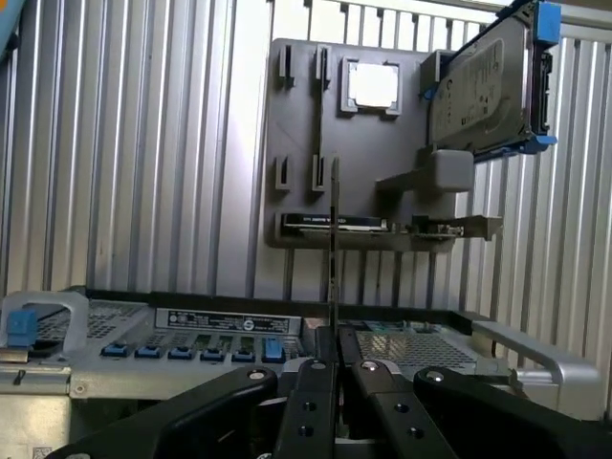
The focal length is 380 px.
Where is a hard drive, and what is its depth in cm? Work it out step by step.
Position in the image: (490, 102)
Edges: (491, 155), (497, 20)
Span in pixels = sqrt((497 - 491)^2 + (155 - 20)^2) = 135 px
Actual span: about 10.8 cm
Depth = focal length * actual span / span in pixels = 380 * 10.8 / 135 = 30.4 cm
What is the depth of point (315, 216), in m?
0.323
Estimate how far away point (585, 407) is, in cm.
25.4
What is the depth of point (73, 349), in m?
0.235
